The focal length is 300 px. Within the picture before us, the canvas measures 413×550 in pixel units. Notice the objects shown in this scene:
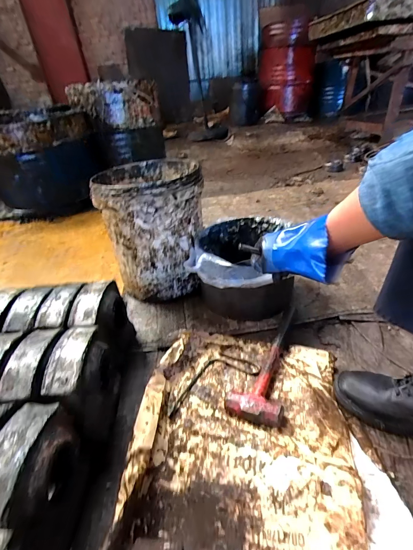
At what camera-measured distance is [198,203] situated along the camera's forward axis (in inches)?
32.71

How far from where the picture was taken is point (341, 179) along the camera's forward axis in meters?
1.545

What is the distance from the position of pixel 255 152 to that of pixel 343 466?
6.488ft

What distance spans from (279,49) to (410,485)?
7.828 ft

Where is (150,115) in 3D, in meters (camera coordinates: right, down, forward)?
(-0.303, -0.861, 1.632)

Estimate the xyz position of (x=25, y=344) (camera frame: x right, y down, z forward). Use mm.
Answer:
(-334, 127, 558)

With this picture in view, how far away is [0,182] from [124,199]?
1.129 metres

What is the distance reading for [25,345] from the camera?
555mm

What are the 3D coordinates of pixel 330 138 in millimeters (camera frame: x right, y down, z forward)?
(840, -927, 2051)

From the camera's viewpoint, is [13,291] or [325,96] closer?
[13,291]

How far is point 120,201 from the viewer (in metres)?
0.723

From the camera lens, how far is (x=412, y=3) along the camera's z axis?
123.9cm

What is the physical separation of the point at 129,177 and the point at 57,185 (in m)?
0.713

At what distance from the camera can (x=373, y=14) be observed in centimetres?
126.0

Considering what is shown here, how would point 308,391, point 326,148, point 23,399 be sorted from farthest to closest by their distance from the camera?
point 326,148
point 308,391
point 23,399

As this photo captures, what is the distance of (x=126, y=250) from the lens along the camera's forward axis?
0.811 m

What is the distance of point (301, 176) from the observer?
5.287ft

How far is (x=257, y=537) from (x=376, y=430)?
0.919 feet

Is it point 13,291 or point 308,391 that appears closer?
point 308,391

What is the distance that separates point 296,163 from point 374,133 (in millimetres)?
498

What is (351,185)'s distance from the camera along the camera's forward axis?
1478 millimetres

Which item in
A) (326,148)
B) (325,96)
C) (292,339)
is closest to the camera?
(292,339)

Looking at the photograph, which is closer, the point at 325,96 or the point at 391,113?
the point at 391,113
